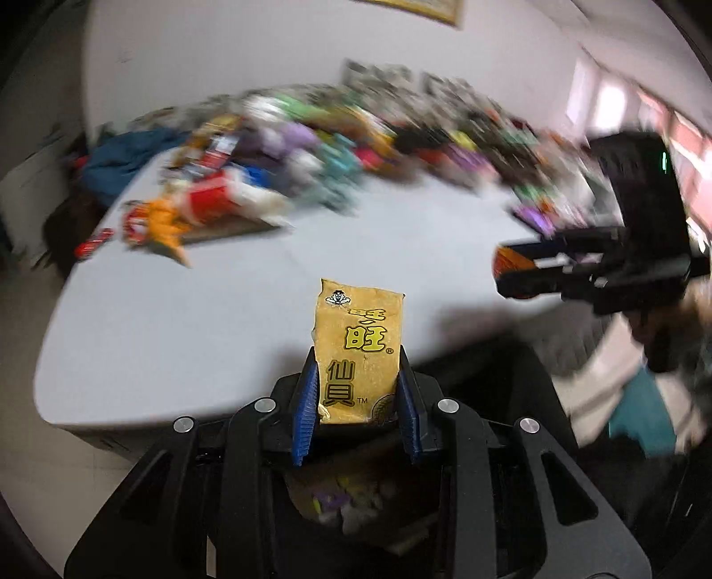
- the spot at x=306, y=429 depth estimate: 78 millimeters.
- the crinkled yellow foil snack wrapper at x=358, y=351 depth estimate: 105 millimeters.
- the white table at x=177, y=321 depth estimate: 200 millimeters.
- the spot at x=208, y=240 depth estimate: 277 millimeters.
- the spot at x=180, y=249 depth estimate: 254 millimeters.
- the spot at x=302, y=123 depth estimate: 330 millimeters.
- the spot at x=244, y=250 depth estimate: 269 millimeters.
- the spot at x=382, y=282 or the spot at x=362, y=344 nearer camera: The spot at x=362, y=344.
